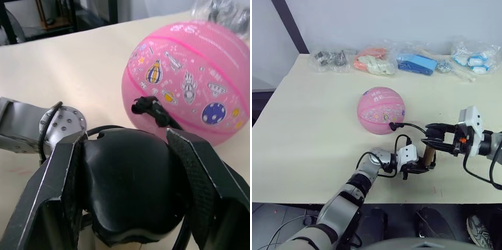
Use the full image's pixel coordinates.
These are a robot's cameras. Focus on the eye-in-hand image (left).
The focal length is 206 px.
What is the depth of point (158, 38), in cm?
23.8
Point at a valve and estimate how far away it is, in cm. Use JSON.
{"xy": [146, 107], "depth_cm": 20.5}
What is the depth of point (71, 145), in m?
0.077
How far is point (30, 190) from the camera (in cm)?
6.1
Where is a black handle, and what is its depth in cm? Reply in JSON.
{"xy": [130, 187], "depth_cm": 6.7}
